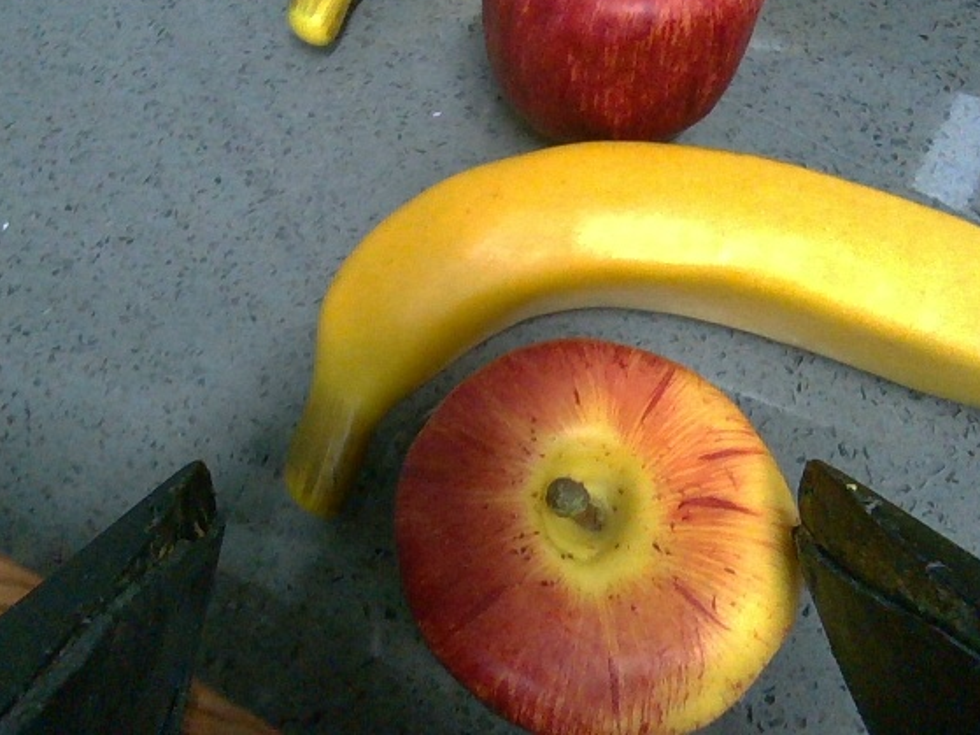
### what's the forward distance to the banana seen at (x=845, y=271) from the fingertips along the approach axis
~5.6 centimetres

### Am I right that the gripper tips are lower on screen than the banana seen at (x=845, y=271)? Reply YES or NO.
YES

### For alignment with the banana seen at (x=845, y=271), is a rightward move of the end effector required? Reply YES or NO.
YES

